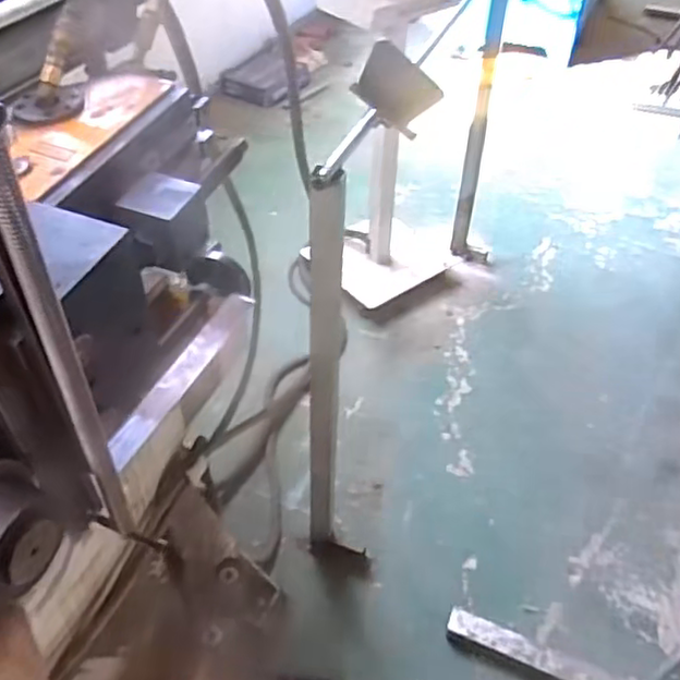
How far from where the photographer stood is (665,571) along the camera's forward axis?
1.680m

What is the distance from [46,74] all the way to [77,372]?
320mm

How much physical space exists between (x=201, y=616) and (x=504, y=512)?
75.1 cm

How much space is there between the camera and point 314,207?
1057 mm

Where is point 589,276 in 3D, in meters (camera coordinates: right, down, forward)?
(0.837, -0.219, 2.496)

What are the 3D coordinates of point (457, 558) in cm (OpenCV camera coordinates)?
(25.9, 48.6, 168.5)

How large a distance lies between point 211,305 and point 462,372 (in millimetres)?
904

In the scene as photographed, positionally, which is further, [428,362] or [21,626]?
[428,362]

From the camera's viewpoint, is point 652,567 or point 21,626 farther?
point 652,567

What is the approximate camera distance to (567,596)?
1.647 meters

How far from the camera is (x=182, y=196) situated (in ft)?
1.881

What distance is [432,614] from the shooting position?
1.586 meters

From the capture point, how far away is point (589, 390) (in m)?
2.080

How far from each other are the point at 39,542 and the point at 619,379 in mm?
1919

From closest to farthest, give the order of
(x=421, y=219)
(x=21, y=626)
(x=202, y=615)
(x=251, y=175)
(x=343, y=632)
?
(x=21, y=626) < (x=202, y=615) < (x=343, y=632) < (x=251, y=175) < (x=421, y=219)

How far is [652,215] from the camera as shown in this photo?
2.723m

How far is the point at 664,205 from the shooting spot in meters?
2.706

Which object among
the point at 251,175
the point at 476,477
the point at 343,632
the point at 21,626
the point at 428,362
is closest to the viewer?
the point at 21,626

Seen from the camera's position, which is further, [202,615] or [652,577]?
[652,577]

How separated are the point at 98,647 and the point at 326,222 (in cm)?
83.3

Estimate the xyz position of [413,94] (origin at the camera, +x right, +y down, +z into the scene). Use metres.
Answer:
(0.118, -0.393, 1.140)

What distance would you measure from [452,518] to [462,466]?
146 mm

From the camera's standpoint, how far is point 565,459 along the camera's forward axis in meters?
1.801
